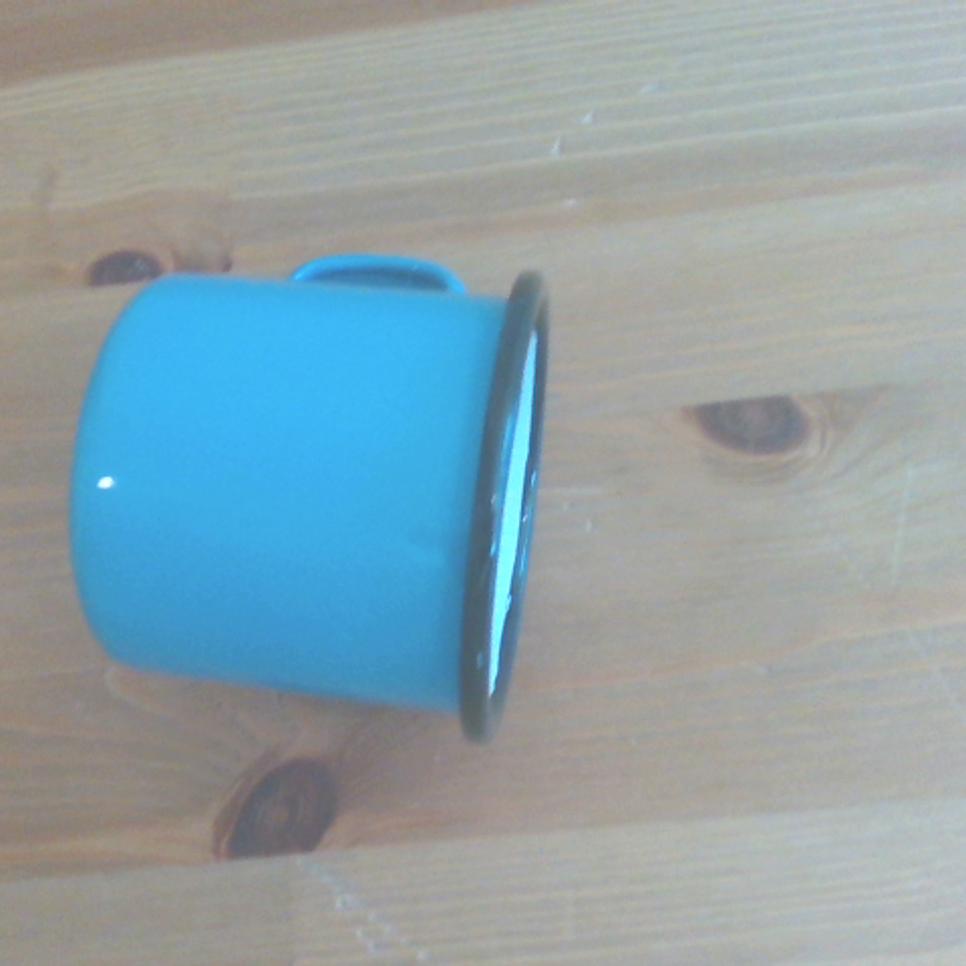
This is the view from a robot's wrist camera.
Q1. Identify the smaller object in real life: the dark wood knot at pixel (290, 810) or the mug.
A1. the dark wood knot

Q2. To get the mug onto the dark wood knot, is the required image direction down or up?
A2. down

Q3. Is it left or right that the mug needs to move in order to be horizontally centred in the image?
A3. right

